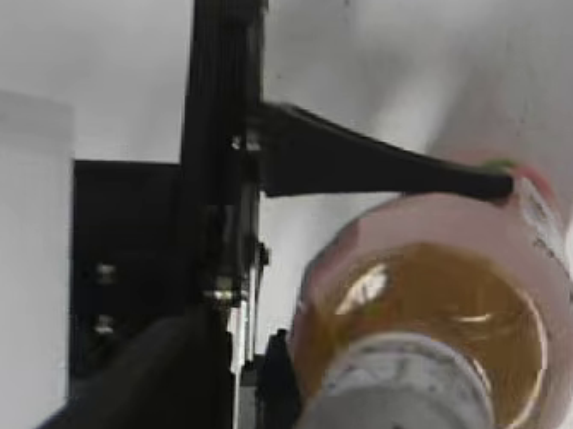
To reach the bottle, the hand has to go right.
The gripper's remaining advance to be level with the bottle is 1.4 centimeters.
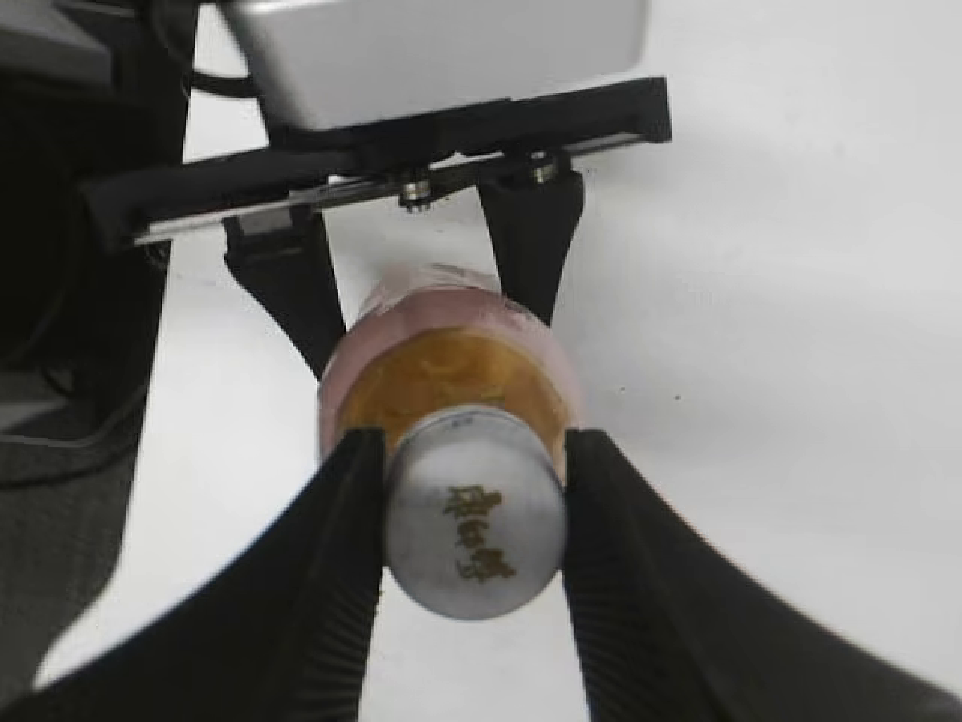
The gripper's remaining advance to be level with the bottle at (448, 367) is 2.7 centimeters.
